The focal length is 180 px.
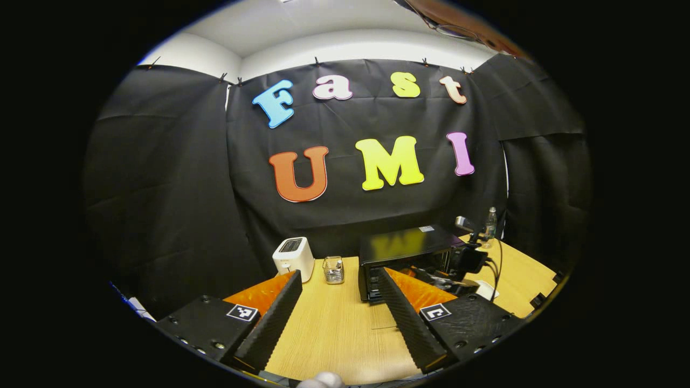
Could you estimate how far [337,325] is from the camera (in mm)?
354

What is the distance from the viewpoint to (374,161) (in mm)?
803

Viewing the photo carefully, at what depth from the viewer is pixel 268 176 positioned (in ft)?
2.594

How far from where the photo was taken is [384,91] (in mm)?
764

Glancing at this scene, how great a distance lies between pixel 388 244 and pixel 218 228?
71.9 cm

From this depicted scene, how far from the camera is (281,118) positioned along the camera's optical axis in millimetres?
771

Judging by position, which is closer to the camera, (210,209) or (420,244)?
(420,244)

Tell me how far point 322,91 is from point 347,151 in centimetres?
43.0

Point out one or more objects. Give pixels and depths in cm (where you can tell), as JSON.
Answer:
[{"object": "white toaster", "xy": [294, 257], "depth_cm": 54.7}, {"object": "oven", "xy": [405, 245], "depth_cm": 47.0}, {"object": "small clear jar", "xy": [333, 270]}, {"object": "wooden table", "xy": [333, 328]}]

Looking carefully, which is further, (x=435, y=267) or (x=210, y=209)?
(x=210, y=209)

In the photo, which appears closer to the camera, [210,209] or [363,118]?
[210,209]

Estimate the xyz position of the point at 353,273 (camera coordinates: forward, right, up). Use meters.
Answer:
(0.622, 0.042, -0.345)

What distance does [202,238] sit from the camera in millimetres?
538

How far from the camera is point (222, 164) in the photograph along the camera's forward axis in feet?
2.197

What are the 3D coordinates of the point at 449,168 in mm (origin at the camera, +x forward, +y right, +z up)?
(785, 576, 172)

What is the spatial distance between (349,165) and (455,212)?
66.0cm

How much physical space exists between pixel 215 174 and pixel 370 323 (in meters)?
0.890

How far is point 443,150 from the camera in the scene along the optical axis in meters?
0.783
